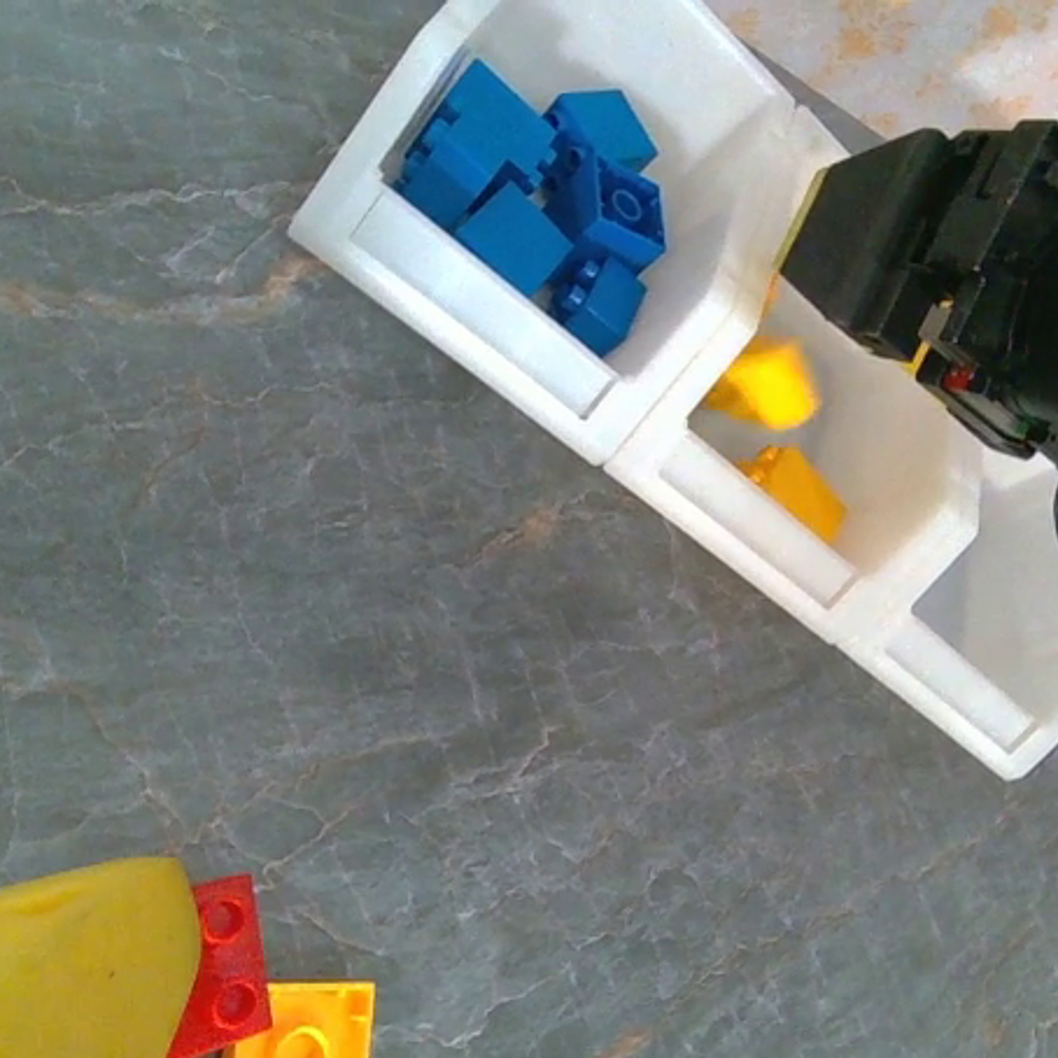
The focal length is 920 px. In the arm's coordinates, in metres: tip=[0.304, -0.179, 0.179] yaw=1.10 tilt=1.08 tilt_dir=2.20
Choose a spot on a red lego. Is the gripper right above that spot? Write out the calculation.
Red lego: pixel (229, 991)
Spot straight below the gripper: (230, 950)
Offset right in the image ≈ 0.001 m
Offset up in the image ≈ -0.008 m
Image right, in the arm's axes = (cos(yaw), sin(yaw)) = (cos(1.10), sin(1.10)) = (0.454, 0.891)
Image up, in the arm's axes = (-sin(yaw), cos(yaw)) = (-0.891, 0.454)
Move = offset right · image right + offset up · image up = 0.001 · (0.454, 0.891) + (-0.008) · (-0.891, 0.454) = (0.008, -0.003) m
Target = tip + move = (0.304, -0.179) + (0.008, -0.003) = (0.312, -0.182) m
Length of the move = √(0.008² + (-0.003)²) = 0.009 m
Lined up (within 0.02 m)? 0.009 < 0.02, so yes
